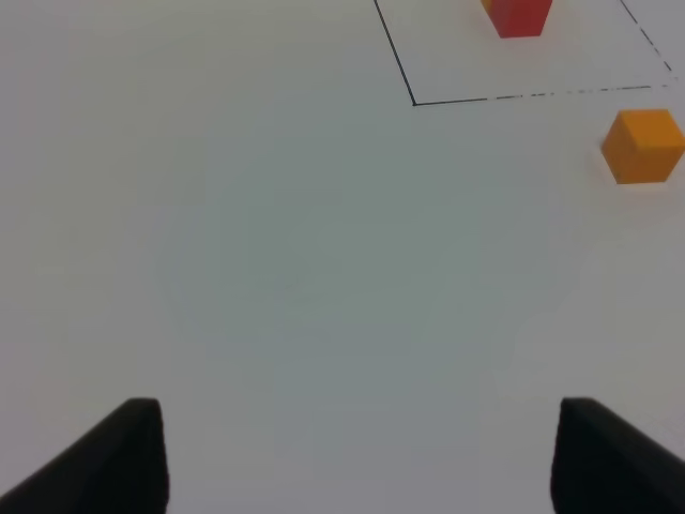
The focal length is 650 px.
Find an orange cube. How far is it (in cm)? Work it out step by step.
Position in the image: (643, 147)
Edge pixels: (642, 110), (644, 183)
Size in the image = √((644 − 642)² + (183 − 110)²) = 73 px
Actual size ≈ 5.1 cm
Depth = focal length × actual size ÷ size in the image = 650 × 5.1 ÷ 73 = 45.4 cm
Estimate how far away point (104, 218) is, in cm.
42.1
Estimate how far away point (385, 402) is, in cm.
35.2
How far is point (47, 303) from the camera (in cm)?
37.8
